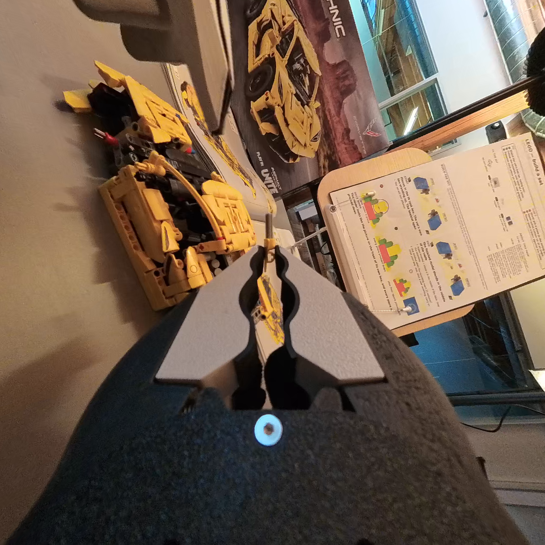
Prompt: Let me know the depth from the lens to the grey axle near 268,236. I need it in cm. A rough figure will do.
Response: 15 centimetres

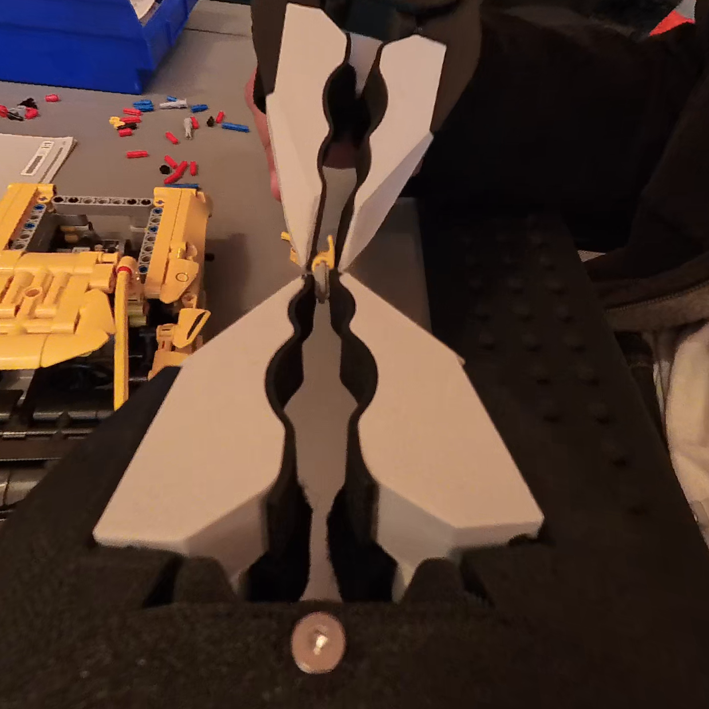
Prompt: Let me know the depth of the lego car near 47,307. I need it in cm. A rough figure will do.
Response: 18 centimetres

